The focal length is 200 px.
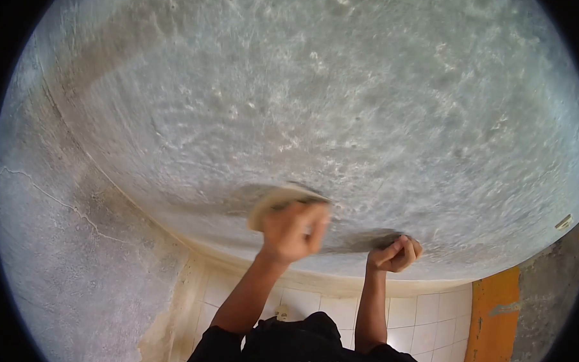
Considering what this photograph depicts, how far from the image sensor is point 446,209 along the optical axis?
0.706 ft

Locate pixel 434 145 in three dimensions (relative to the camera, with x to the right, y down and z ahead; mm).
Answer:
(134, -34, 145)

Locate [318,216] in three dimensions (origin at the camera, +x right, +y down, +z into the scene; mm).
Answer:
(35, 43, 238)

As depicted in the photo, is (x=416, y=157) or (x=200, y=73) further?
(x=416, y=157)

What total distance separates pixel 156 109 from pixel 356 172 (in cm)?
24.7

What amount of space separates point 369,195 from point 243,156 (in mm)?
162

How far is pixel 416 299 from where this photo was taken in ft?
4.020

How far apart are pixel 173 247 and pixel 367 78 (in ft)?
3.990

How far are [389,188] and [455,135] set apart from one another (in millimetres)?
102

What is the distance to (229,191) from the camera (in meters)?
0.310

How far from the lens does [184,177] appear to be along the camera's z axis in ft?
1.018

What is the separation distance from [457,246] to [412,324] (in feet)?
4.996

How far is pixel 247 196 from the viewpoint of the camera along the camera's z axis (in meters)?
0.305

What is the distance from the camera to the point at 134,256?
25.09 inches

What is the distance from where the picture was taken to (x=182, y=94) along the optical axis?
16.4 cm

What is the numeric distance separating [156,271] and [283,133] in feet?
3.608

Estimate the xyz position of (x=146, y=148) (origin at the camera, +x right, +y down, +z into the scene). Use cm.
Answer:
(-24.2, -5.6, 26.5)

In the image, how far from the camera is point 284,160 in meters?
0.217

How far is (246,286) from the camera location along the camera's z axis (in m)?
0.305
